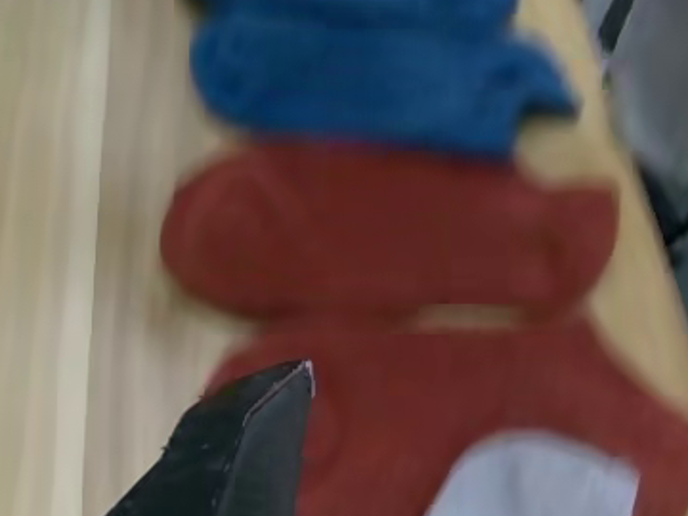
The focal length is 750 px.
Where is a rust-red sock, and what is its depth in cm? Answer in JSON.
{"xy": [285, 228], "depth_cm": 27.4}
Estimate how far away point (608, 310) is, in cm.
31.9
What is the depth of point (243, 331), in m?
0.273
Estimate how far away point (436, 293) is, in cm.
29.4
